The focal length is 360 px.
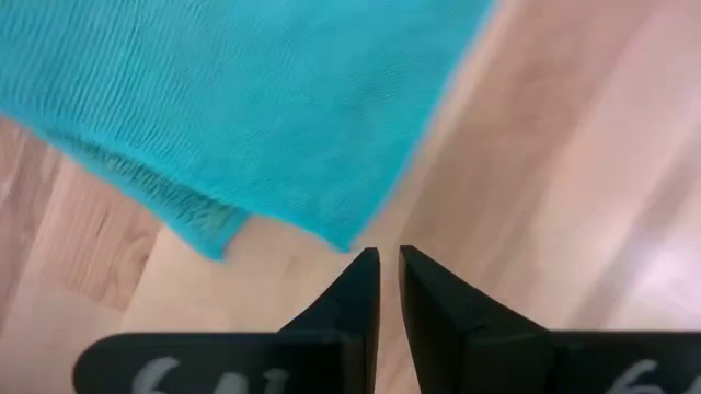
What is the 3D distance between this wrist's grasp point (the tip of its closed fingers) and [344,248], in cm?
4.1

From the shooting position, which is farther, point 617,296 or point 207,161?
point 617,296

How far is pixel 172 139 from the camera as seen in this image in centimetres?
13.4

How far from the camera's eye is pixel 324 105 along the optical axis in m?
0.135

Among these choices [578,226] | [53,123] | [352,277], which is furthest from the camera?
[578,226]

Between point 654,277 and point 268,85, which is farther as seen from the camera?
point 654,277

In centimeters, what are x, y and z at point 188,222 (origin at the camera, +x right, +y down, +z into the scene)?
(-6.6, 0.9, 14.2)

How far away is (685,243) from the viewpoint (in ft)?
0.504

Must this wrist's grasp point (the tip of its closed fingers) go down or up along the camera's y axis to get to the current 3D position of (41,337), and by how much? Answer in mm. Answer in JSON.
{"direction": "down", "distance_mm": 39}

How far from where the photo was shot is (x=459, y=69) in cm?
13.6

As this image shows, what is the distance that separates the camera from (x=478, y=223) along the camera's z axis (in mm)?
148

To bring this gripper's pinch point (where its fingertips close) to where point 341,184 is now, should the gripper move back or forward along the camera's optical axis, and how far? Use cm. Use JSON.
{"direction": "forward", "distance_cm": 3.3}

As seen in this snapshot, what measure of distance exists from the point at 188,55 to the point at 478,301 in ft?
0.415

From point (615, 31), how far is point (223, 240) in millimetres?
174

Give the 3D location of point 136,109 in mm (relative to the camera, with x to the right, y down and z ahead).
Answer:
(-81, -34, 131)

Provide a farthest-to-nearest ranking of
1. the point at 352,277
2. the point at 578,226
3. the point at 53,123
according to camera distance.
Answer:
the point at 578,226
the point at 53,123
the point at 352,277

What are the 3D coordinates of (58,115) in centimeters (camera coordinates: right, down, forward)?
(-10.8, -3.1, 12.9)

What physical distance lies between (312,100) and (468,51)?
62 mm

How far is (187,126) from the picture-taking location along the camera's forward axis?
0.134 meters

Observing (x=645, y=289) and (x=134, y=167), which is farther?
(x=645, y=289)

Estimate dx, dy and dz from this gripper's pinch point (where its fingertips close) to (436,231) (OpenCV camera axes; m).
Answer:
(0.024, -0.006, 0.039)

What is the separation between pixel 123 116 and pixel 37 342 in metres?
0.106

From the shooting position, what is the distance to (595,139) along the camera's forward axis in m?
0.143

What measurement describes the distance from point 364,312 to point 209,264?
10.3cm

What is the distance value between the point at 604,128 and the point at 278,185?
133mm

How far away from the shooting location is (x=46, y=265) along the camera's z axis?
0.145 metres

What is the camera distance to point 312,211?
144 millimetres
